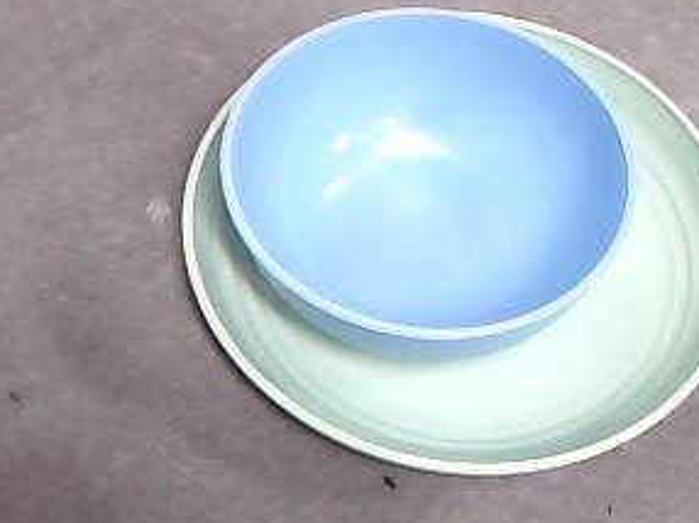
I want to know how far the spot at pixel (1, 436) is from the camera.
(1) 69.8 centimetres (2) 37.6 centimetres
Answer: (2)
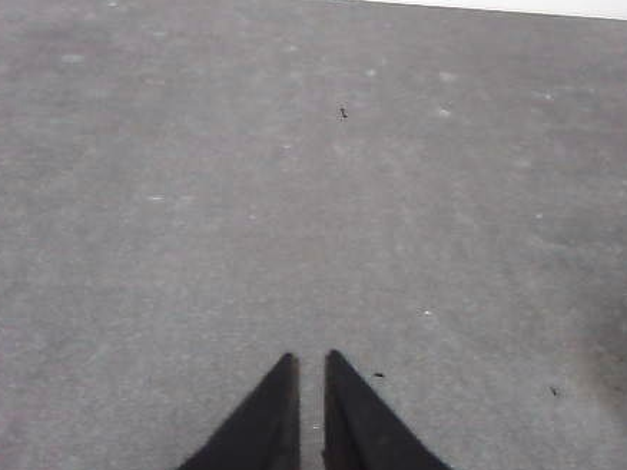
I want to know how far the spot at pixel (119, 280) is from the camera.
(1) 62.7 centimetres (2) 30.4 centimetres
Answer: (2)
